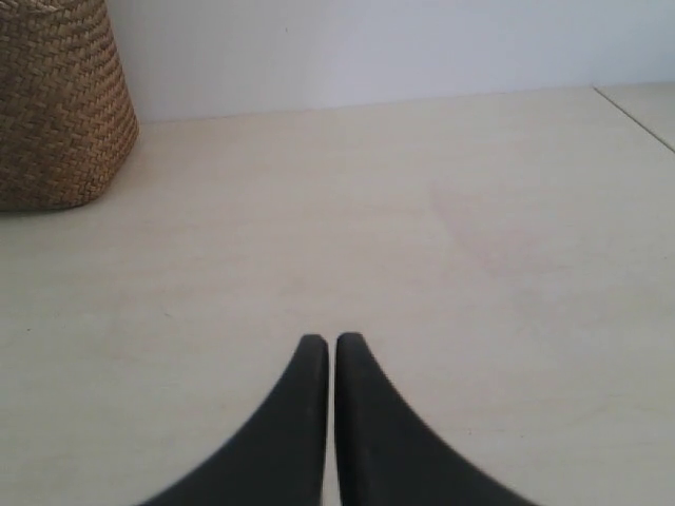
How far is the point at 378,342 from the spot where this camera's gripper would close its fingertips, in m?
0.242

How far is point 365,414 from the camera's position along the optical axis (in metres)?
0.082

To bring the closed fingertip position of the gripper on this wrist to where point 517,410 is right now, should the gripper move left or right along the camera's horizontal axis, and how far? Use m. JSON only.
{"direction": "right", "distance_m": 0.107}

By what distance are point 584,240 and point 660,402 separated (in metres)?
0.159

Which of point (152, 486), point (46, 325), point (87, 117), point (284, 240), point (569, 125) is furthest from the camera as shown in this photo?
point (569, 125)

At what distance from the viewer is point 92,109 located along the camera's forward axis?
503mm

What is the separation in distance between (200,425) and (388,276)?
17.7 cm

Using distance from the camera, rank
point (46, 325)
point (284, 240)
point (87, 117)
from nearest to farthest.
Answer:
point (46, 325) < point (284, 240) < point (87, 117)

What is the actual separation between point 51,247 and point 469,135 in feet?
1.488

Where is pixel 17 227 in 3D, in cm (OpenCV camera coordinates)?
(-30.7, -0.5, 50.5)

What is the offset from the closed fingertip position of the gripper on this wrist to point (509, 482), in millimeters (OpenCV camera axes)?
(91, 98, 153)

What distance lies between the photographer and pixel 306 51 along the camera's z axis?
2.140 ft

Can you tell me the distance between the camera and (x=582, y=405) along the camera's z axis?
0.307m

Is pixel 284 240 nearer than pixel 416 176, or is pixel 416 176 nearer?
pixel 284 240

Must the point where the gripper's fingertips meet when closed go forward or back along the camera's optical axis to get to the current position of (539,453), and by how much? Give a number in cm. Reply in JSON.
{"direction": "forward", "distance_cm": 16.4}

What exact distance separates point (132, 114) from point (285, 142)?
17.8cm

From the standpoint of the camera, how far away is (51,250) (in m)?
0.471

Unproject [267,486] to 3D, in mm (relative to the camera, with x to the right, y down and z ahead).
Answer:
(-8, 30, 62)

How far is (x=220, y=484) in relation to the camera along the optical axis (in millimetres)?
62

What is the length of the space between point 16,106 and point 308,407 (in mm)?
475

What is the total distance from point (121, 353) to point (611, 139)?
1.752ft

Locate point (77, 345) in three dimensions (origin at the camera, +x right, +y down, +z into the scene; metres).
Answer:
(-0.183, 0.080, 0.371)

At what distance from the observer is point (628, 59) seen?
0.683 metres

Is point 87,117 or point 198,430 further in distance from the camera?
point 87,117

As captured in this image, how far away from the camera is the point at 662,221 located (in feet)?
1.475

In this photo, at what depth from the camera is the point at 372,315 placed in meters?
0.377

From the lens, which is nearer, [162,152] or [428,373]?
[428,373]
